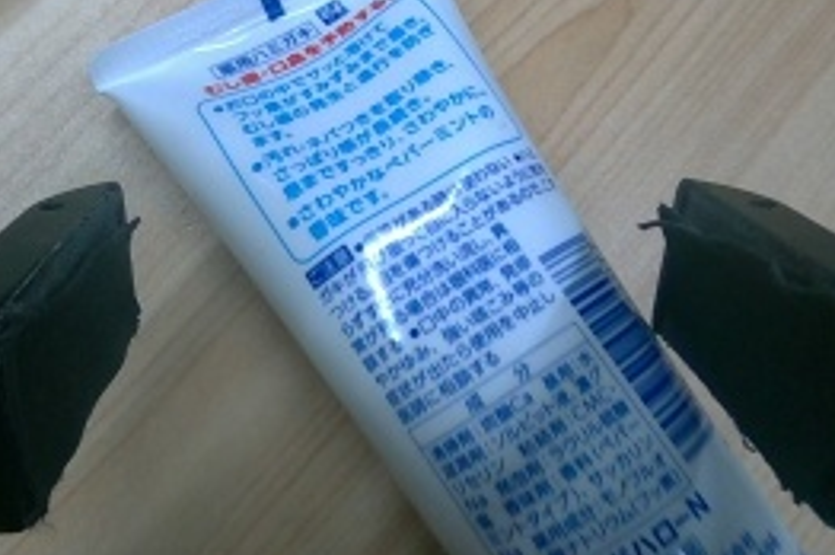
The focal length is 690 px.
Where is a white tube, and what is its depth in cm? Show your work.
Pixel: (438, 288)
Endpoints: (353, 411), (600, 257)
Apparent size = sqrt((600 - 353)^2 + (411 - 257)^2) = 291 px
Actual size ≈ 4.0 cm
Distance = focal length * actual size / apparent size = 690 * 4.0 / 291 = 9.5 cm
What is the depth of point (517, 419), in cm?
8.7
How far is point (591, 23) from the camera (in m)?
0.130
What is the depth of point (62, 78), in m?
0.119
